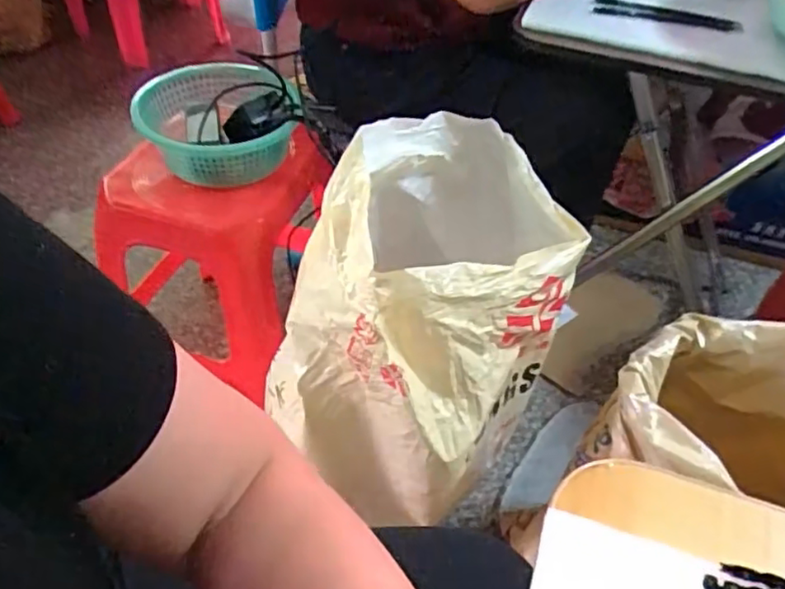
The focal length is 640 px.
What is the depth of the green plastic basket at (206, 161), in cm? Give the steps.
Edge pixels: (131, 124), (296, 124)
Physical size ≈ 24.8 cm
Apparent size = 296 - 131 = 165 px
Depth = focal length · physical size / apparent size = 640 · 24.8 / 165 = 96.2 cm
